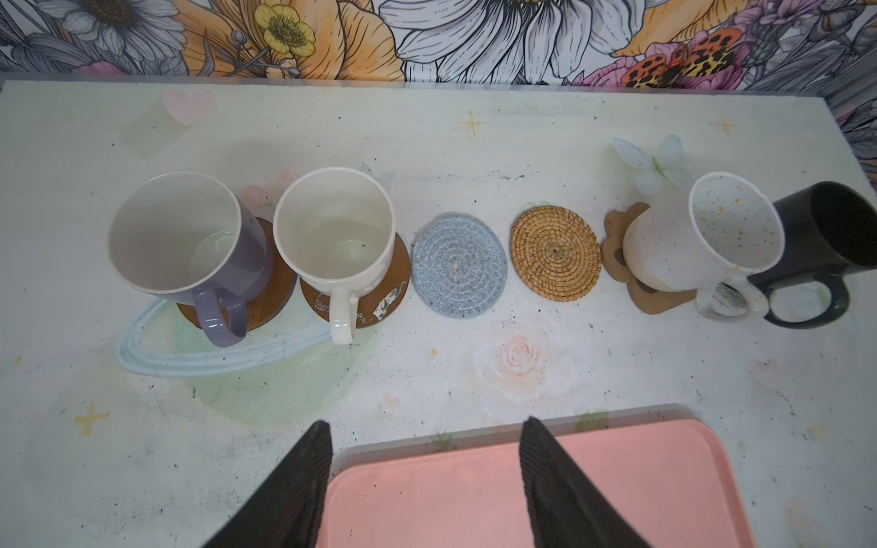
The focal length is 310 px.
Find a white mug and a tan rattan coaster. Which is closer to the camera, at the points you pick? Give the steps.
White mug: pixel (674, 246), depth ≈ 28.0 cm
Tan rattan coaster: pixel (555, 248), depth ≈ 34.8 cm
Comparison: 28.0 < 34.8
Answer: white mug
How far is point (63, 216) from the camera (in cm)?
30.4
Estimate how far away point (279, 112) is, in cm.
36.7
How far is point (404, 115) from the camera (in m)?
0.386
